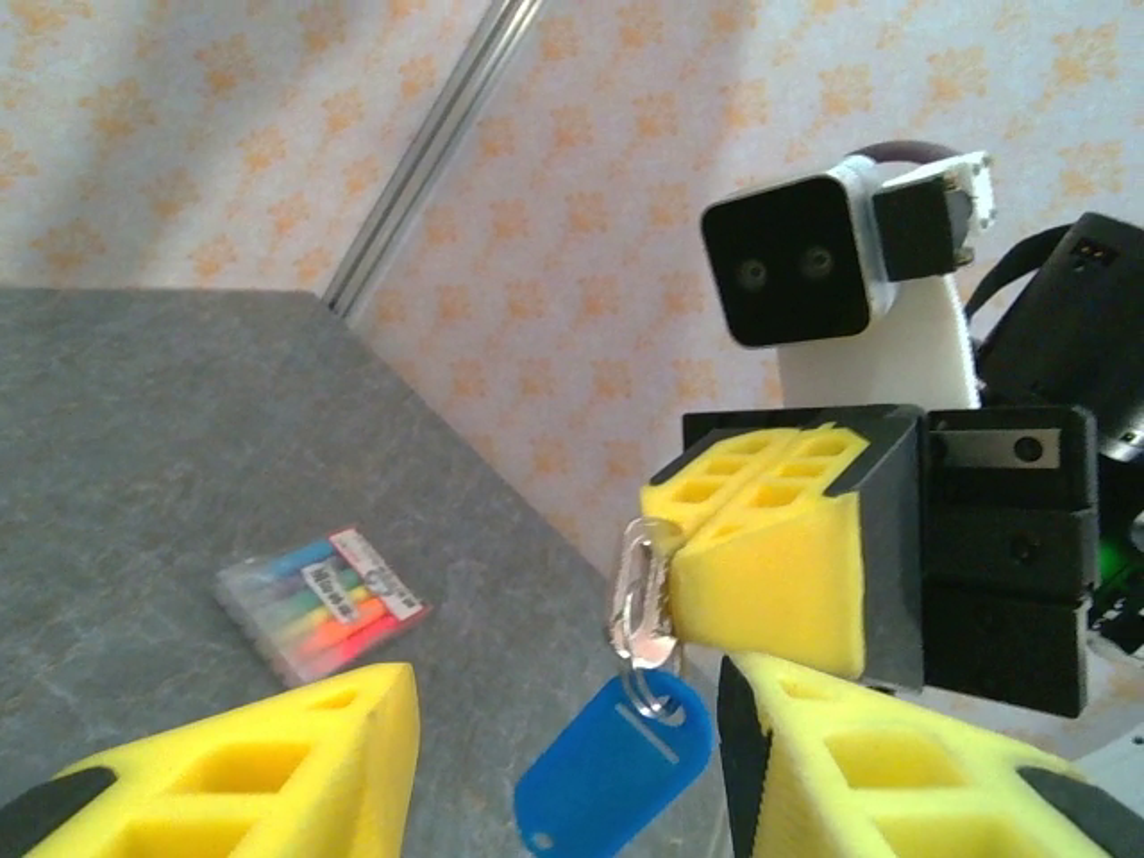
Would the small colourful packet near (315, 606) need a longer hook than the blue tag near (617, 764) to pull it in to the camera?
Yes.

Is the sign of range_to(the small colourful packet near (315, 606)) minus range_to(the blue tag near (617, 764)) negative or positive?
Positive.

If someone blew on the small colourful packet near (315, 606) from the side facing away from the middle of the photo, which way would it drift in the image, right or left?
Right.

